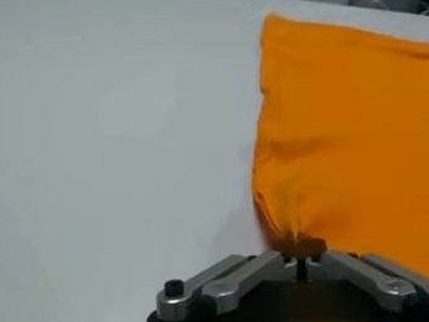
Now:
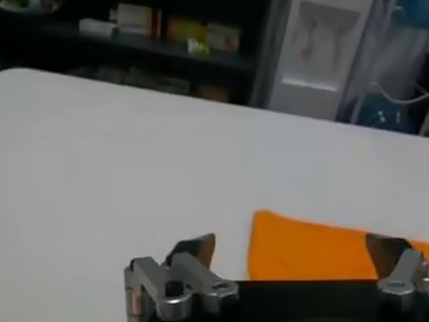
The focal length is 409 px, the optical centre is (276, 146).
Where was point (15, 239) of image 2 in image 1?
[40, 77]
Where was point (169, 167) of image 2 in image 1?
[167, 34]
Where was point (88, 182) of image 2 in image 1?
[97, 43]
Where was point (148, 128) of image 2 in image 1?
[147, 8]
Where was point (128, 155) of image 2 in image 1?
[130, 26]
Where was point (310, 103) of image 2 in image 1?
hidden
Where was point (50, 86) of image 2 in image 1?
out of view
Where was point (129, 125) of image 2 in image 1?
[130, 7]
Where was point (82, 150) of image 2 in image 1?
[90, 23]
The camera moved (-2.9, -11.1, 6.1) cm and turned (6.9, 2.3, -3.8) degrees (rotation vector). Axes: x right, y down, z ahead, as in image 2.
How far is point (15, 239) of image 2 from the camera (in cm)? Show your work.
Match in image 1: (40, 77)
Lens distortion: small
Corrected for the turn = (40, 77) rotated by (-6.9, -2.3, 3.8) degrees = (25, 110)
Disparity in y = 110 − 239 = -129 px
Pixels from centre = 110 − 146 = -36 px
Depth = (focal length × move down − pixels from centre × move ahead) / disparity = (409 × (-11.1) − (-36) × 6.1) / (-129) = (-4539.9 − (-219.6)) / (-129) = -4320.3 / (-129) = 33.5 cm
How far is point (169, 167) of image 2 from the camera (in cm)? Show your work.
Match in image 1: (167, 34)
Lens distortion: small
Corrected for the turn = (167, 34) rotated by (-6.9, -2.3, 3.8) degrees = (158, 77)
Disparity in y = 77 − 167 = -90 px
Pixels from centre = 77 − 146 = -69 px
Depth = (focal length × move down − pixels from centre × move ahead) / disparity = (409 × (-11.1) − (-69) × 6.1) / (-90) = (-4539.9 − (-420.9)) / (-90) = -4119 / (-90) = 45.8 cm
